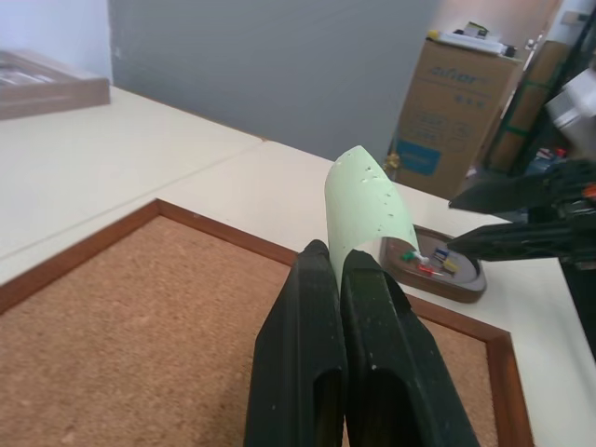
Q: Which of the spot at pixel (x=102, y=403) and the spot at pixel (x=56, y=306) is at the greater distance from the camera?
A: The spot at pixel (x=56, y=306).
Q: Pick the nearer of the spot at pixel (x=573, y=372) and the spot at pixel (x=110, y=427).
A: The spot at pixel (x=110, y=427).
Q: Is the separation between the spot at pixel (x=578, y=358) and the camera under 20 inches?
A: Yes.
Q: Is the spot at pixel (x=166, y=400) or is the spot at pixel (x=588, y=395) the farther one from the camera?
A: The spot at pixel (x=588, y=395).
